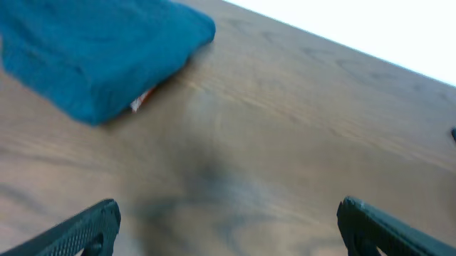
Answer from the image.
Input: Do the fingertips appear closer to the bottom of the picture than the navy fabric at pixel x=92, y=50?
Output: Yes
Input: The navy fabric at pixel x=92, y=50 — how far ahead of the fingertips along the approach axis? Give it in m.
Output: 0.198 m
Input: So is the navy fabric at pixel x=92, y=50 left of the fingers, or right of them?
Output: Left
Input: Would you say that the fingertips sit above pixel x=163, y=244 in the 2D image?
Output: Yes
